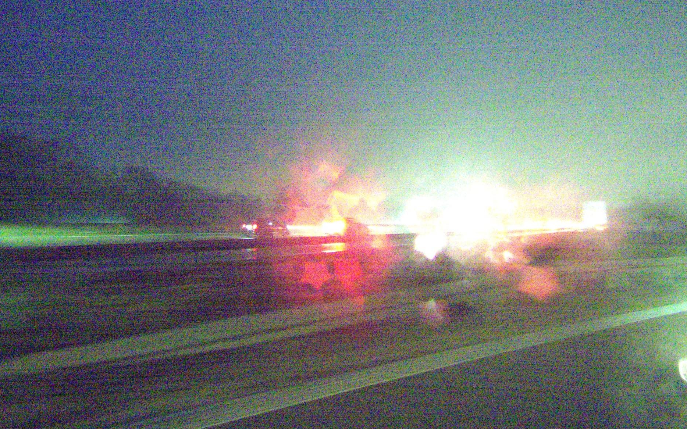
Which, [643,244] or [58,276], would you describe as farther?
[643,244]

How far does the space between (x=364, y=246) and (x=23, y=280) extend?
1333 centimetres

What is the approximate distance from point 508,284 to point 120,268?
29.9 ft

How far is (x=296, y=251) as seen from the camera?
46.9ft

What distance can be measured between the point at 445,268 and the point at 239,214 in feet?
58.2

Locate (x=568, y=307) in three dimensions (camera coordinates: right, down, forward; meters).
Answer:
(3.68, 1.46, 5.89)

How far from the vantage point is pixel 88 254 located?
26.8 feet

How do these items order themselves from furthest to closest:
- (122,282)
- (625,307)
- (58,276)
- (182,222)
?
1. (182,222)
2. (58,276)
3. (122,282)
4. (625,307)

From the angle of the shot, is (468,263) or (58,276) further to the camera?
(468,263)

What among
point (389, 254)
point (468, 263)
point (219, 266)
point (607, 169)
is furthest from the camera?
point (607, 169)

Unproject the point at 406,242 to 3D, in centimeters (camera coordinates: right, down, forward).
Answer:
(381, 163, 2175)

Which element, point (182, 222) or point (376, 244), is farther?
point (182, 222)

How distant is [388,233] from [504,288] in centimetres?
1349

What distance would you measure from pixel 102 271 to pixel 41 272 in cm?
115

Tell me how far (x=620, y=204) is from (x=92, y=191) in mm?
98069

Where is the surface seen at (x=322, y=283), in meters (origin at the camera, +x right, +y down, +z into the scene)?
(-0.48, 1.54, 8.36)

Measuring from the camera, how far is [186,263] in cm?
1067

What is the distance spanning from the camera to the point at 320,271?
992cm

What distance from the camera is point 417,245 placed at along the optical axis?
62.9ft

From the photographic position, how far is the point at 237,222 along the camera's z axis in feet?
84.0

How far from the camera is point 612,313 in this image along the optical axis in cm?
574

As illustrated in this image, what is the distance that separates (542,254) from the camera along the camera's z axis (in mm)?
15996

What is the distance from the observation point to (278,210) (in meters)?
12.8
